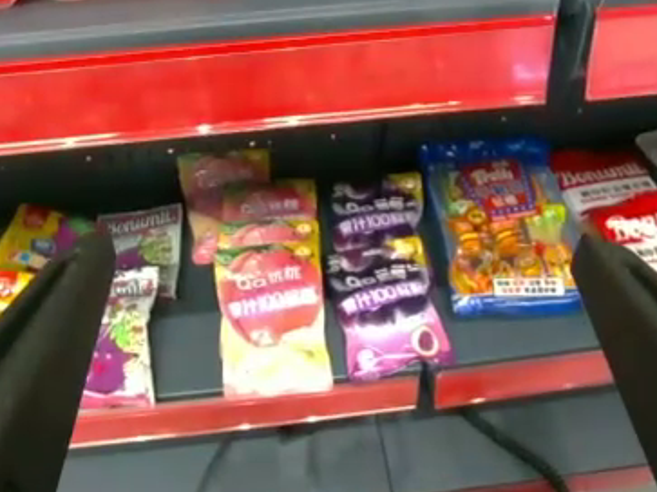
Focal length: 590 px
> Which one is more distant from the lens: pixel <314, 301> or pixel <35, 6>?
Pixel <314, 301>
> Has pixel <399, 138> got more than 10 inches of space between it and the camera?
Yes
> Tell me if pixel <466, 340> is farther away than pixel <276, 76>.
Yes
> From this vantage point, how far off is pixel <257, 306>?
~24.2 inches
> Quick one: depth of pixel <609, 67>?
~11.3 inches
